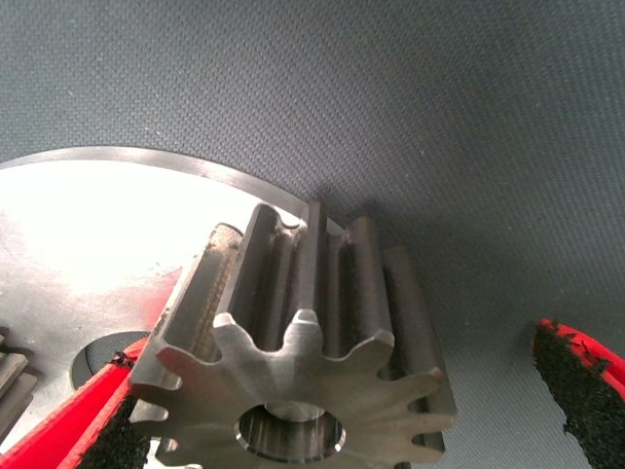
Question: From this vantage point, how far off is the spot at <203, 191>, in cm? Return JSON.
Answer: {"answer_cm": 7.5}

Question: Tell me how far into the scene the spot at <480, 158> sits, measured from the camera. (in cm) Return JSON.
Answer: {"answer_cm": 7.5}

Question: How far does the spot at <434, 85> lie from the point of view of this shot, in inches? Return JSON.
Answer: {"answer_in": 2.7}

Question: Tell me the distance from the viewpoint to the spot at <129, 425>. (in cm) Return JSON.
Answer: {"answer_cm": 6.9}

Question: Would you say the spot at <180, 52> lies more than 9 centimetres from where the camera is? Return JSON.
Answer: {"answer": false}

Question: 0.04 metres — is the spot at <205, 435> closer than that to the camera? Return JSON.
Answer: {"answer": false}

